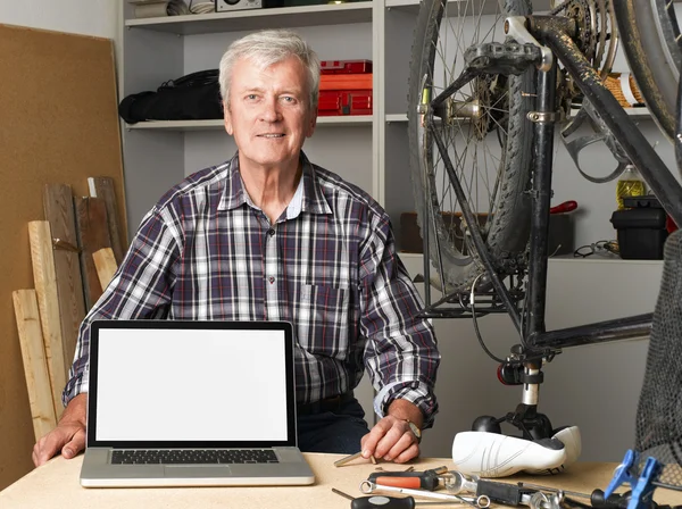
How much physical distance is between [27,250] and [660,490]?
2310 millimetres

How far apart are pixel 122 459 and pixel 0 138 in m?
1.92

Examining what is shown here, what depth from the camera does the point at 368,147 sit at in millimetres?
3488

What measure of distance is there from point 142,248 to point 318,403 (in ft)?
1.48

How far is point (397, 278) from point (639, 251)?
111 cm

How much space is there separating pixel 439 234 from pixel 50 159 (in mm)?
1741

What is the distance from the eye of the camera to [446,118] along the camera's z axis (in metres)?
1.56

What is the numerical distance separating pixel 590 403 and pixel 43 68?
2015 mm

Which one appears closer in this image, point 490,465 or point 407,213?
point 490,465

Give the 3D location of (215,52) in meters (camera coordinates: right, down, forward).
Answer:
(-0.50, -0.80, 3.72)

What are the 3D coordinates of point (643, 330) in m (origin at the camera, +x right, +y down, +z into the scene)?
(0.34, 0.08, 1.05)

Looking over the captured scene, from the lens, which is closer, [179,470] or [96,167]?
[179,470]

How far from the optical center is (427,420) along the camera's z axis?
1.66 metres

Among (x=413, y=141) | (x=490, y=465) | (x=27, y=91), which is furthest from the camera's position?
(x=27, y=91)

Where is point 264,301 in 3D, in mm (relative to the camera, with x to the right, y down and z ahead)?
(-149, 91, 1824)

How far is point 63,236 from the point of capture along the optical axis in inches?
120

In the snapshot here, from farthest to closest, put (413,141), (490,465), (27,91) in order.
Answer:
1. (27,91)
2. (413,141)
3. (490,465)

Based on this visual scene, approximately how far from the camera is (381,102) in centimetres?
301

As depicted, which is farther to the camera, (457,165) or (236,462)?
(457,165)

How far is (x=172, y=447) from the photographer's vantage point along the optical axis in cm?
129

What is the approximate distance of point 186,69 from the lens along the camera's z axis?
3.76 m

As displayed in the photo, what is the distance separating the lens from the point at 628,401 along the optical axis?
9.00 feet

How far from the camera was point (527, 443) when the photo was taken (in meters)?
1.15
